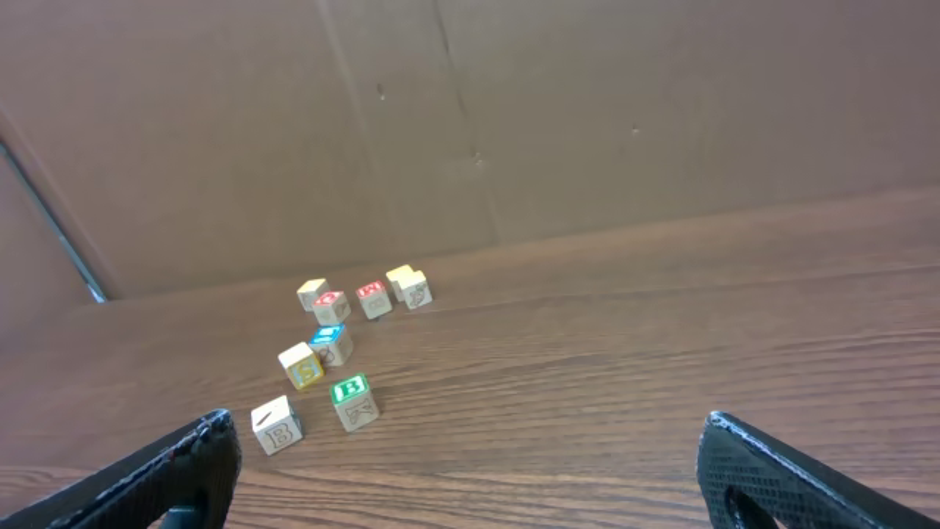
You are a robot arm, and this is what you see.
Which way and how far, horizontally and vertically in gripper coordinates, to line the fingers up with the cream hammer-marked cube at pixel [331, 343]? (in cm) left: 13.7; down: 19.9
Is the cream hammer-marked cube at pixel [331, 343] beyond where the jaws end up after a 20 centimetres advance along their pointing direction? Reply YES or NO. YES.
